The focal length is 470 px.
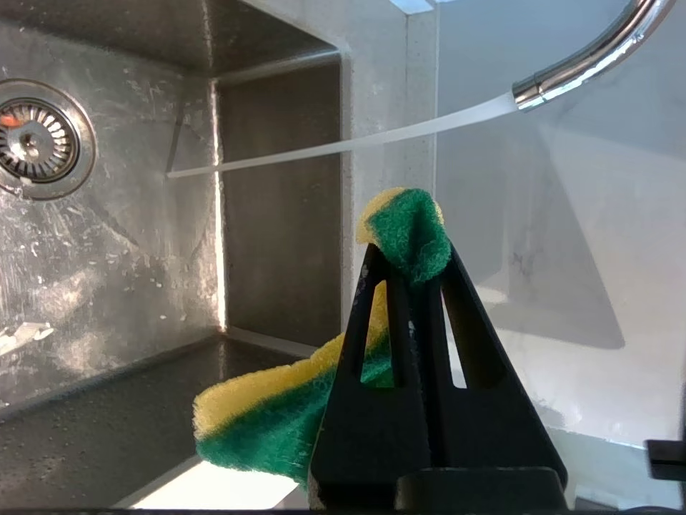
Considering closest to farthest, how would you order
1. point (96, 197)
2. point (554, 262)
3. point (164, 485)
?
1. point (164, 485)
2. point (96, 197)
3. point (554, 262)

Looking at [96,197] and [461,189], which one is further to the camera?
[461,189]

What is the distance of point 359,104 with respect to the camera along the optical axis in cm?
62.8

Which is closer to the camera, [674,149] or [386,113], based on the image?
[674,149]

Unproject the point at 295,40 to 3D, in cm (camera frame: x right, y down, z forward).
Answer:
(-5.4, -25.1, 54.8)

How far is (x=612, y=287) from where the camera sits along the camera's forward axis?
60.9cm

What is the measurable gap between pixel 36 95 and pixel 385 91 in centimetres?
43.2

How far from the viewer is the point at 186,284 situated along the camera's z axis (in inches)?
25.68

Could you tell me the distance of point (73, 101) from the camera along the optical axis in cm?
52.2

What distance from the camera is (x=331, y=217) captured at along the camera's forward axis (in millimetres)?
610

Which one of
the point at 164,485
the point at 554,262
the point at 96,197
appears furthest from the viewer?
the point at 554,262

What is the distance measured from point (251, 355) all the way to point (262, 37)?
0.392 m

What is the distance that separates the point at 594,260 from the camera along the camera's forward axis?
616mm

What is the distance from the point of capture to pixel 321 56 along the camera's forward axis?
584mm

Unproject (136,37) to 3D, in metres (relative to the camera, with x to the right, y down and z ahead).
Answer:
(-0.220, -0.235, 0.515)

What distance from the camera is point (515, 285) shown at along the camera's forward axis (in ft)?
2.211

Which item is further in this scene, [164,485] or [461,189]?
[461,189]

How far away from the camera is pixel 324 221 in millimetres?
615

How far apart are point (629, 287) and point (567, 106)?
9.98 inches

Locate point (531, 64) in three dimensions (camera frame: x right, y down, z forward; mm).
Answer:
(255, -261, 621)

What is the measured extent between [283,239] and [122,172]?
211mm

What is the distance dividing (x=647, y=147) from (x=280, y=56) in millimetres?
474

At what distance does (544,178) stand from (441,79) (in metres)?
0.211
